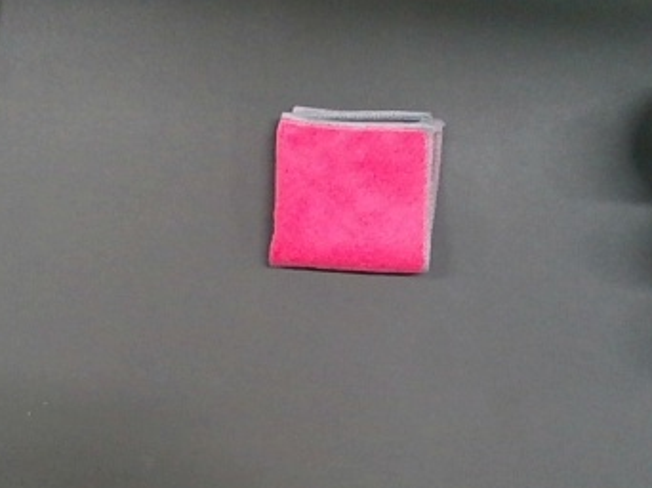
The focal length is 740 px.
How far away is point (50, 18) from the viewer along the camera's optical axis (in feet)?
1.924

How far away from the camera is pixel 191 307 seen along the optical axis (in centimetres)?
59.1

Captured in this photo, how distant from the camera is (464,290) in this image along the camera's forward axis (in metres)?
0.591

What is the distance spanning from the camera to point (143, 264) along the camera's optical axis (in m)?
0.591

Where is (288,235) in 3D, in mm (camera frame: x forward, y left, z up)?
(573, 30, 6)

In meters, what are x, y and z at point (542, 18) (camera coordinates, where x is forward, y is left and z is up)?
(0.585, -0.157, 0.166)

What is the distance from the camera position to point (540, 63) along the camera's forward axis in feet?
1.923

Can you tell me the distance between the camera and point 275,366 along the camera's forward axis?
0.592m

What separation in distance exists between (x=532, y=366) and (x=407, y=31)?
0.903 feet

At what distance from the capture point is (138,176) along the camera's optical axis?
589 mm

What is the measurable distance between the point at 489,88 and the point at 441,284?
15.2 centimetres

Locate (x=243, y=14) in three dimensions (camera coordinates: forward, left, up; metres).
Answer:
(0.585, 0.066, 0.178)

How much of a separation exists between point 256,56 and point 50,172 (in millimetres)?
191

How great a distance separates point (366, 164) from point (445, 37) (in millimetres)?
113

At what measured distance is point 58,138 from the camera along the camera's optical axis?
588mm

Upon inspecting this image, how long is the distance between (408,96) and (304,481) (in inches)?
12.46

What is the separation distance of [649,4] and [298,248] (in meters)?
0.310

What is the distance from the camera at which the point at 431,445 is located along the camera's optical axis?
1.948 feet
